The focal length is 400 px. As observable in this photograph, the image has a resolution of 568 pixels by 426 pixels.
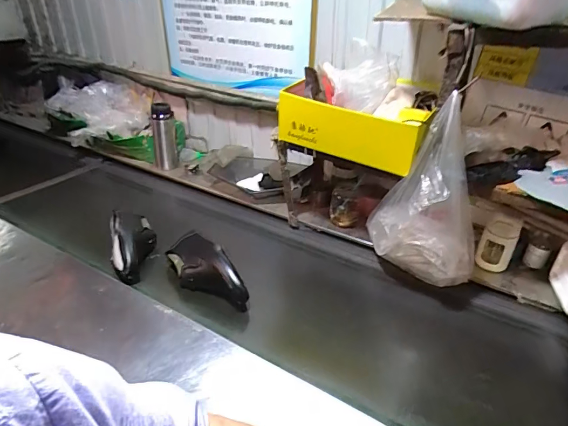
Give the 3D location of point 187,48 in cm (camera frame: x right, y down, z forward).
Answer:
(-34.4, -58.4, 141.1)

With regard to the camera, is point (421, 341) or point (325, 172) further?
point (325, 172)

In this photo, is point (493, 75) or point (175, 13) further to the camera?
point (175, 13)

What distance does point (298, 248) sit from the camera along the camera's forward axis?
110.2 centimetres

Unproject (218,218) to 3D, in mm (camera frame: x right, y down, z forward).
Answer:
(-203, 16, 1231)

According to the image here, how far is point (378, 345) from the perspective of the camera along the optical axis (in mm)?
878

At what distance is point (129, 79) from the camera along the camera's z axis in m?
1.53

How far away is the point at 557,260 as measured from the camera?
3.126 ft

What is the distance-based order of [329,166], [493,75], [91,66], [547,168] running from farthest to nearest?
[91,66]
[329,166]
[493,75]
[547,168]

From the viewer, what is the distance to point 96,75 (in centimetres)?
157.8

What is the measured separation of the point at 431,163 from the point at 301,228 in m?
0.46

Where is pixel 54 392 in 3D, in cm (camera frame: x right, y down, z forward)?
(-11.3, 8.9, 19.5)

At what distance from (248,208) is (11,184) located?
858 millimetres

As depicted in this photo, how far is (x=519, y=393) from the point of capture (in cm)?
70.3

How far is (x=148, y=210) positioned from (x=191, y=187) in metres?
0.17

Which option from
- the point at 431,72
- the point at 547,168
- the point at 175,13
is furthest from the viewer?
the point at 175,13

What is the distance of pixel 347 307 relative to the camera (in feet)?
3.11

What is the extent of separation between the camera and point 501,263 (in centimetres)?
99.7

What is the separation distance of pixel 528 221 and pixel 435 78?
1.479 feet

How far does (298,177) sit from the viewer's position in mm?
1167

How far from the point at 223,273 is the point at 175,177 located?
1.999ft

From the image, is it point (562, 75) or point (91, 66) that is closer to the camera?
point (562, 75)

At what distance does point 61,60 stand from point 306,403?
5.550ft
